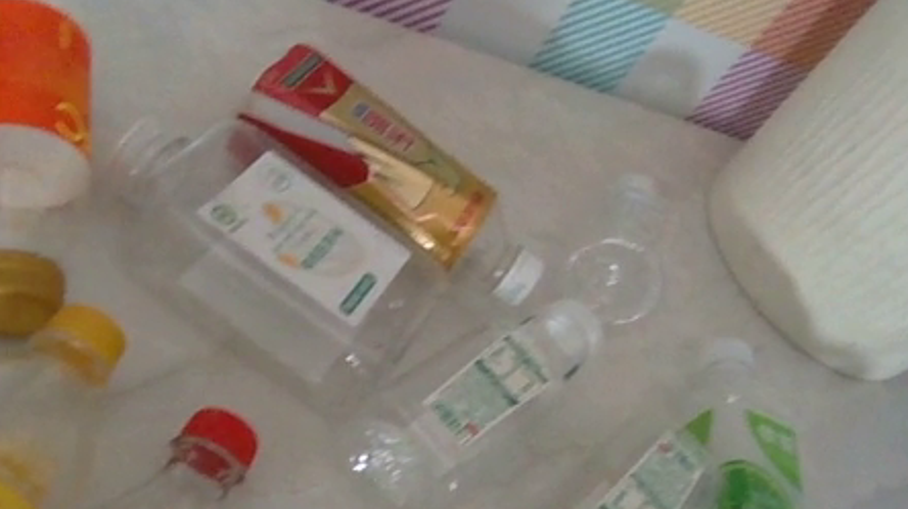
Operator: If you edit the photo so the white cap at (518, 274) and the green label at (747, 493) trade places, would the white cap at (518, 274) then be on the left or right of the green label at (747, 493)?
Robot: right
Operator: Which is horizontally closer to the image's left edge, the orange label at (17, 99) or the white label at (289, 246)?
Robot: the orange label
Operator: To set a cup down as far from the orange label at (17, 99) as possible, which side of the image should it go on, right or left?
Robot: right
Operator: Which side of the white cap at (518, 274) needs a block so the green label at (747, 493) can't slide sideways into it, right or left, from the camera's view?
Robot: right
Operator: If you covered the right half of this photo with your hand, would most of the white label at (289, 246) still be visible?
Robot: yes
Operator: If the picture loses rows of pixels from its bottom, does the orange label at (17, 99) outlast the white label at (289, 246)?
Robot: yes
